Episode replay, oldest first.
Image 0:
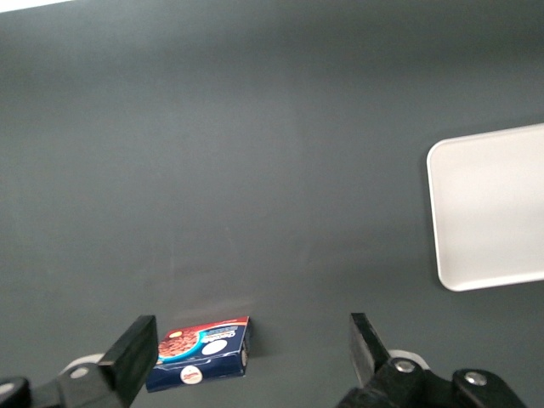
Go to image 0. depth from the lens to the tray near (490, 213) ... 0.506 meters.
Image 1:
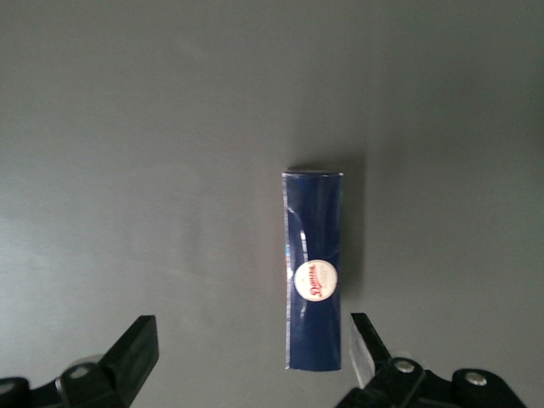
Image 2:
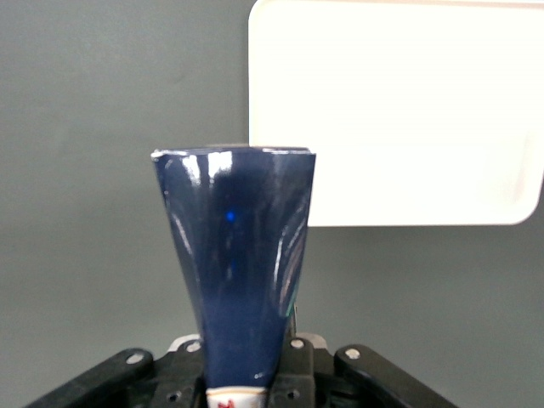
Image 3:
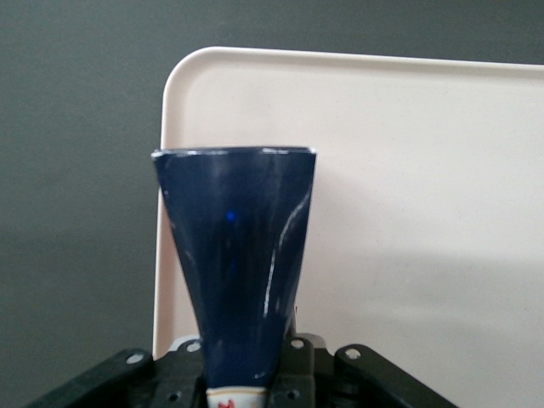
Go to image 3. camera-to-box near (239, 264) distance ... 0.088 meters.
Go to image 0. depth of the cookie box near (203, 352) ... 0.426 meters.
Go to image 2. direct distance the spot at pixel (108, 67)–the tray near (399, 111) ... 0.328 meters.
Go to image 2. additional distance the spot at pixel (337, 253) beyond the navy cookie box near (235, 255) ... 0.330 meters.
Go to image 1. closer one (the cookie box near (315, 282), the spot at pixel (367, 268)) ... The cookie box near (315, 282).
